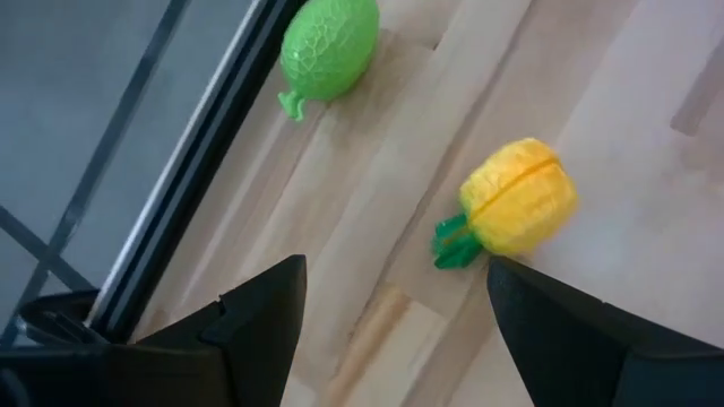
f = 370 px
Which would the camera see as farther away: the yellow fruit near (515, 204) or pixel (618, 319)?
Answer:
The yellow fruit near (515, 204), I'd say.
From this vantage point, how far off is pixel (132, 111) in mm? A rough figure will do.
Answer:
The camera is 1439 millimetres from pixel (132, 111).
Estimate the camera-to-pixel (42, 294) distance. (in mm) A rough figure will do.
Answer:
Pixel (42, 294) sits about 1487 millimetres away.
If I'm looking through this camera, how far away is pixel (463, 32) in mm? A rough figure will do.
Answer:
The camera is 222 millimetres from pixel (463, 32).
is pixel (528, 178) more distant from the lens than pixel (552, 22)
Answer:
no
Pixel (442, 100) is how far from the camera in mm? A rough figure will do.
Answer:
It's 222 millimetres away.
